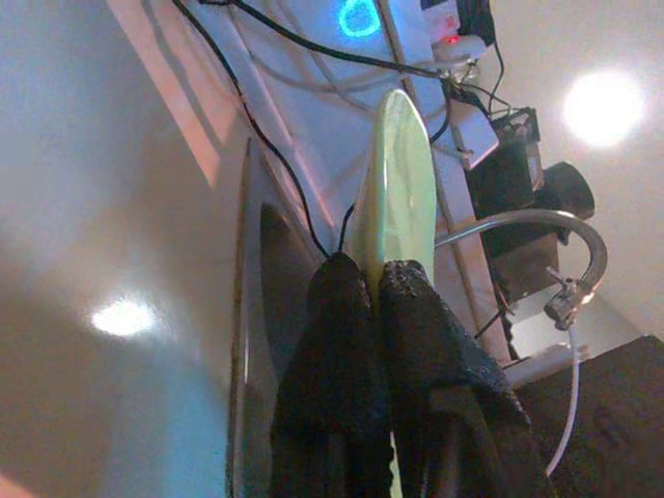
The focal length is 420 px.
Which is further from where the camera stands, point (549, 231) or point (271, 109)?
point (549, 231)

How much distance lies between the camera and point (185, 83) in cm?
30.3

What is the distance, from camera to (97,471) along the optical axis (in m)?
0.09

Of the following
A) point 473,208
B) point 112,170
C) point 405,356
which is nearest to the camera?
point 405,356

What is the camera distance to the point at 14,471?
75 millimetres

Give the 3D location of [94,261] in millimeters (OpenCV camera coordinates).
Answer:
(-69, 4, 119)

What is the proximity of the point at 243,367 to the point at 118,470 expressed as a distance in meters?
0.09

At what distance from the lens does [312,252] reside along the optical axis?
1.839ft

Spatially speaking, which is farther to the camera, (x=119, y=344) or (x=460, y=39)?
(x=460, y=39)

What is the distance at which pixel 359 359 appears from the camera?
6.4 cm

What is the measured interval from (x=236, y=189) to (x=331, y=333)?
0.27 m

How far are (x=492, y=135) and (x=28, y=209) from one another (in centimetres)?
54.3

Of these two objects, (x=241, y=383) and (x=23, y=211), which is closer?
(x=23, y=211)

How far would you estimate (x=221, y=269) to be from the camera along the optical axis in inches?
8.61

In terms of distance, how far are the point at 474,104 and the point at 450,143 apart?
0.205 ft

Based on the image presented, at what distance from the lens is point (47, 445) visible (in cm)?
8.3

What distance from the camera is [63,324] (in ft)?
0.32

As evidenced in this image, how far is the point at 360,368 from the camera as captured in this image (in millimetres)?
63

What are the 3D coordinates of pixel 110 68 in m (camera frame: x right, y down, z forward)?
(-0.100, -0.080, 0.185)

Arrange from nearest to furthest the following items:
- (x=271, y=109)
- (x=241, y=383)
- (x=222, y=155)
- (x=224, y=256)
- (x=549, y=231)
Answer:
(x=241, y=383) → (x=224, y=256) → (x=222, y=155) → (x=271, y=109) → (x=549, y=231)

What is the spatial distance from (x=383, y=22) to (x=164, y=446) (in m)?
0.48

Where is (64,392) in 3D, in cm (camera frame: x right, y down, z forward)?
(-6.0, 3.2, 9.2)

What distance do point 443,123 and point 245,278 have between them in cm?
35.2
